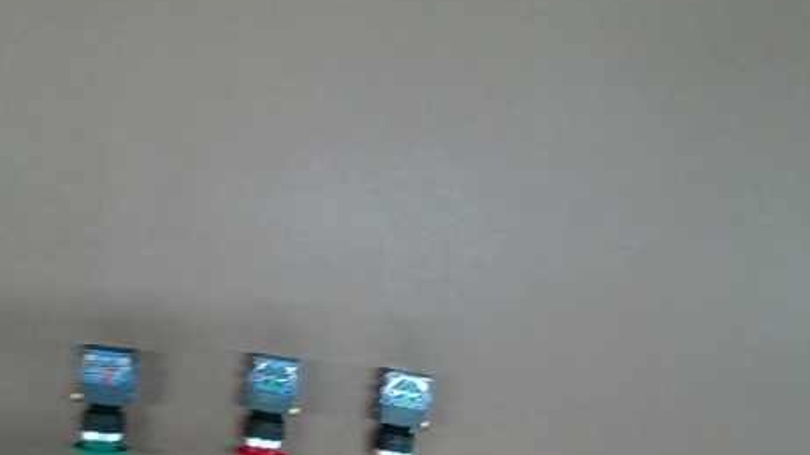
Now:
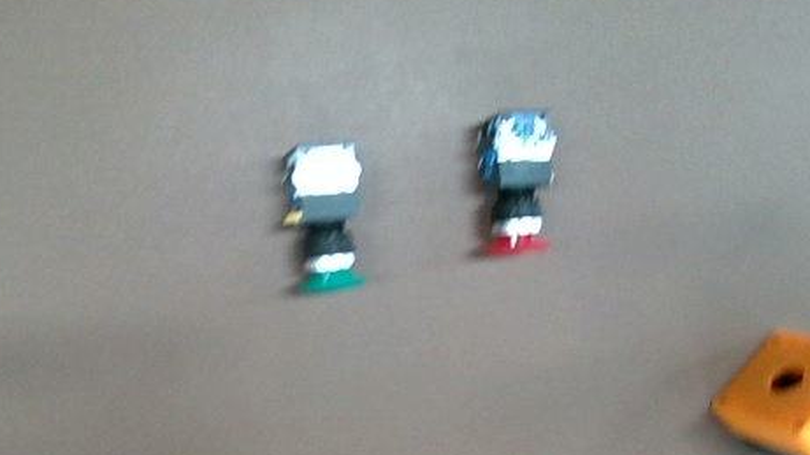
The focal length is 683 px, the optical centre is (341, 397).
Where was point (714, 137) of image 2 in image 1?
[461, 404]
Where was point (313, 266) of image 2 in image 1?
[83, 434]
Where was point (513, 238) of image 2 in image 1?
[252, 448]
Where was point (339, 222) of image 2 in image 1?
[115, 407]
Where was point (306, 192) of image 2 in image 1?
[86, 380]
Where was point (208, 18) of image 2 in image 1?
[51, 238]
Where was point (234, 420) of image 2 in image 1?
out of view
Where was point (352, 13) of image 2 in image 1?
[164, 254]
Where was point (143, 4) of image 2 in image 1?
[4, 219]
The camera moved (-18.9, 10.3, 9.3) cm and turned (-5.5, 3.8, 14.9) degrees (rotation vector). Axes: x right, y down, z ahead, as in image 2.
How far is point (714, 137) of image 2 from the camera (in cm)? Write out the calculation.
Match in image 1: (461, 404)
Lens distortion: small
With the camera's turn undone = (461, 404) rotated by (5.5, -3.8, -14.9) degrees = (405, 314)
Shift in x = 405 - 714 = -309 px
Pixels from centre = 405 - 341 = 64 px
Depth = (focal length · move right - pixels from centre · move ahead) / shift = (683 · (-18.9) - 64 · 9.3) / (-309) = (-12908.7 - 595.2) / (-309) = -13503.9 / (-309) = 43.7 cm
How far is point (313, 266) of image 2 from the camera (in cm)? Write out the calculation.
Match in image 1: (83, 434)
Lens distortion: small
With the camera's turn undone = (83, 434) rotated by (5.5, -3.8, -14.9) degrees = (42, 442)
Shift in x = 42 - 313 = -271 px
Pixels from centre = 42 - 341 = -299 px
Depth = (focal length · move right - pixels from centre · move ahead) / shift = (683 · (-18.9) - (-299) · 9.3) / (-271) = (-12908.7 - (-2780.7)) / (-271) = -10128 / (-271) = 37.4 cm
